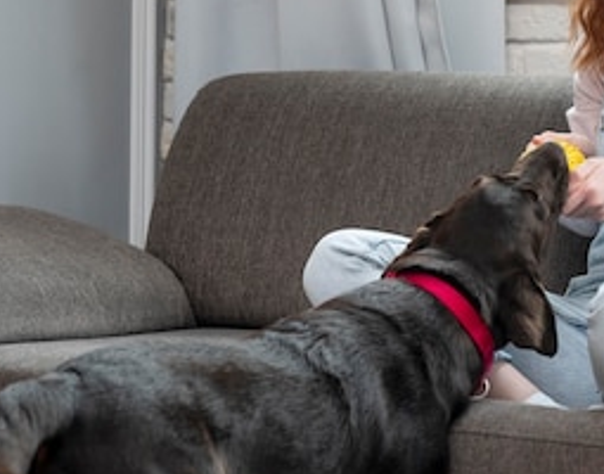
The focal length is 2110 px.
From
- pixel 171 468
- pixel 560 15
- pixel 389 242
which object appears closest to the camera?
pixel 171 468

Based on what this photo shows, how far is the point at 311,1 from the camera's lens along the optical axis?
3.47m

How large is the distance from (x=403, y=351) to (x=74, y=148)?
1573 millimetres

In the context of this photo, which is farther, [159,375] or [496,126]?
[496,126]

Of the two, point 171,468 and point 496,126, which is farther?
point 496,126

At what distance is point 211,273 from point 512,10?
0.74 meters

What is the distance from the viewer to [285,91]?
319 centimetres

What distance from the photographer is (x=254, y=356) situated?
7.03ft

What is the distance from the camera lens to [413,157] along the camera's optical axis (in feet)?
9.80

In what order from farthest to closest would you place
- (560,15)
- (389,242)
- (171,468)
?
(560,15) → (389,242) → (171,468)

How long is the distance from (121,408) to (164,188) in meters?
1.25

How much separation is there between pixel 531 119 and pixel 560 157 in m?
0.58

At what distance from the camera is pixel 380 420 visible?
218 cm

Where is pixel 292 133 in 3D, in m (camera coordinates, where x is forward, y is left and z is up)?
(3.13, 0.01, 0.15)

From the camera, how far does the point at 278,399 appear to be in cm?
211

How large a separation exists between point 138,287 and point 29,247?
0.17 m

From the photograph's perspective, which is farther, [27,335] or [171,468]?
[27,335]

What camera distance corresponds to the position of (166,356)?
82.7 inches

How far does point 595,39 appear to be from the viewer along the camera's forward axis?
8.78 feet

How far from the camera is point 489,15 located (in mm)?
3425

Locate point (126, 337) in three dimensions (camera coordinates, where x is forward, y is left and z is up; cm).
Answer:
(292, 24, -14)

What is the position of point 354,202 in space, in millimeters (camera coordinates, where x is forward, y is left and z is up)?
(3014, -74, 49)

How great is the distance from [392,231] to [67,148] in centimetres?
91
